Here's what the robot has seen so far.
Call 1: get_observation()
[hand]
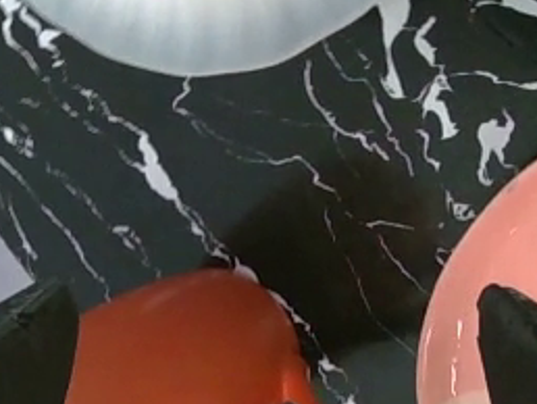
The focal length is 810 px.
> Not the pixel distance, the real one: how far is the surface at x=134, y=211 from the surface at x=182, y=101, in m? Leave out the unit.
0.059
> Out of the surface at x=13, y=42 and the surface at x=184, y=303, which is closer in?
surface at x=184, y=303
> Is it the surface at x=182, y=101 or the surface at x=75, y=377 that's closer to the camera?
surface at x=75, y=377
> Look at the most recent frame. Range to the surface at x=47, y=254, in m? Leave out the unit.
0.378
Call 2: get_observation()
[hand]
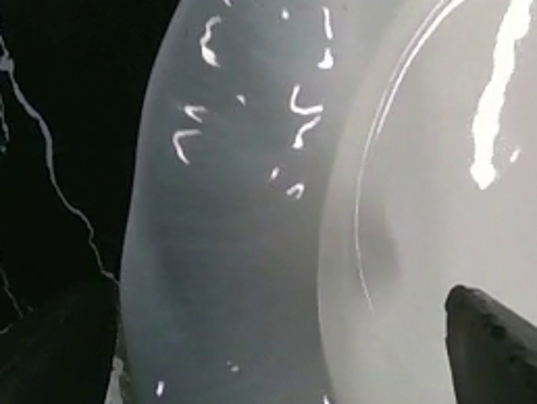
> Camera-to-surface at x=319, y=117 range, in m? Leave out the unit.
0.116
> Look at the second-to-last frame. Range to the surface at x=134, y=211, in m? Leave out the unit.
0.332
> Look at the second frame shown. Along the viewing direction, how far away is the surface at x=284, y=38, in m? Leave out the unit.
0.106
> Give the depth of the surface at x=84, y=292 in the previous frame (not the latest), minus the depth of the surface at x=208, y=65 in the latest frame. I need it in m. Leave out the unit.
0.269
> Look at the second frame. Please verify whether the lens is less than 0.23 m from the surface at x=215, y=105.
Yes
